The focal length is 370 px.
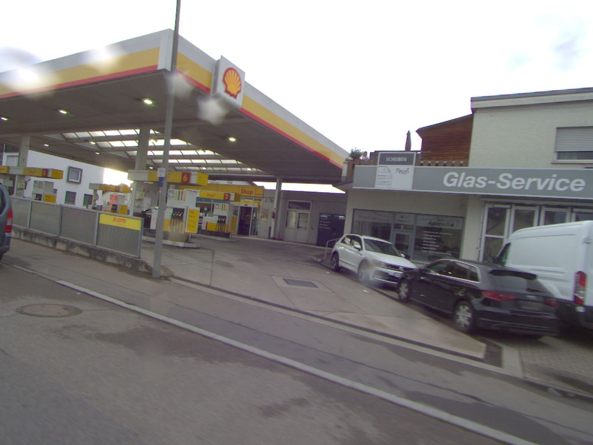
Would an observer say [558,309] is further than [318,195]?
No

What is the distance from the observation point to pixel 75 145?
23.9 m

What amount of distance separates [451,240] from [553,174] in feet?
29.9

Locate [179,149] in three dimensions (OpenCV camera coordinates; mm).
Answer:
(-6893, -4155, 21505)

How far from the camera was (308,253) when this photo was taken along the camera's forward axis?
21.1 m

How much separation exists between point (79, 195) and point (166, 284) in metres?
39.0

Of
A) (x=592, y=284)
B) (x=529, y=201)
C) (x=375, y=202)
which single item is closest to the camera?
(x=592, y=284)

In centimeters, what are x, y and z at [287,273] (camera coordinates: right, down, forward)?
(-32, 164, 1228)

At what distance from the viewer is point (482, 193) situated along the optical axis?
526 inches

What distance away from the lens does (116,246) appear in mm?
9806

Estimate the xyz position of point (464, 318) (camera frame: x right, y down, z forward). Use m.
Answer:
(3.40, 1.87, 7.44)

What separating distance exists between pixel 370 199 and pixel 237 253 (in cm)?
674

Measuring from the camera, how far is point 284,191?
26861 mm

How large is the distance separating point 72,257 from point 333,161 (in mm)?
12853

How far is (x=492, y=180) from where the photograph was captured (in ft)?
43.4

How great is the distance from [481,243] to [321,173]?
11.3 m

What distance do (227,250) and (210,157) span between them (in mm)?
9374

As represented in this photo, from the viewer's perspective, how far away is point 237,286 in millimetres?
8899

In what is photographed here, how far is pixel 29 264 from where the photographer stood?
8418 millimetres

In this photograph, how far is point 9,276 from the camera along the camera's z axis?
278 inches

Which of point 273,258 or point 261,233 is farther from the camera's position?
point 261,233

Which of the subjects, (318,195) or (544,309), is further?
(318,195)

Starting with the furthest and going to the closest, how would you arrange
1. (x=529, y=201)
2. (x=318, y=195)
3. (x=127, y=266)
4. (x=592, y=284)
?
(x=318, y=195) → (x=529, y=201) → (x=127, y=266) → (x=592, y=284)
